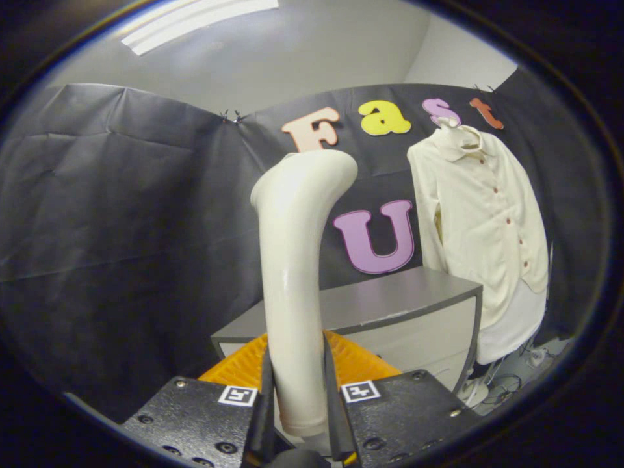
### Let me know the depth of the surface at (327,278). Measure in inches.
33.1 in

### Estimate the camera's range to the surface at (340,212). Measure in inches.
32.8 in

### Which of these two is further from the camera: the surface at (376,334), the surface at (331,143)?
the surface at (331,143)

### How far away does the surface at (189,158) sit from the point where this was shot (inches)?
23.3 in

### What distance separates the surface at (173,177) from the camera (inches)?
20.4 in

